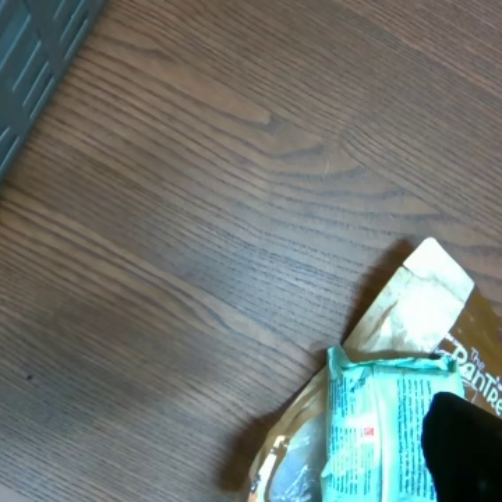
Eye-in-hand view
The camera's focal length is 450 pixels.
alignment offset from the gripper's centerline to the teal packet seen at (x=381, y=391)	0.098 m to the right / 0.107 m down.
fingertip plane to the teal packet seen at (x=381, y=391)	0.120 m.
